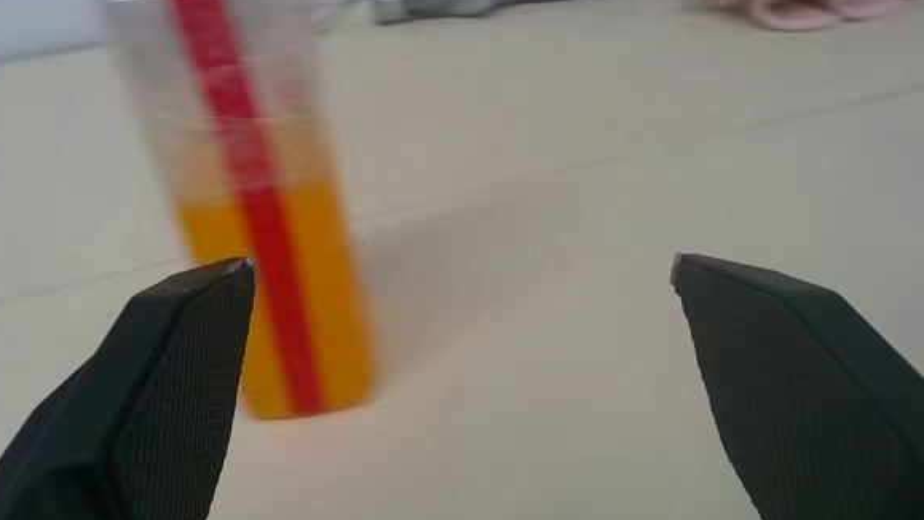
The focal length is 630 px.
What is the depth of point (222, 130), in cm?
15.5
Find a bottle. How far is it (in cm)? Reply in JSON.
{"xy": [209, 21], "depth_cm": 14.2}
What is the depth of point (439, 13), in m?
0.55
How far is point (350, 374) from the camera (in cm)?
19.5
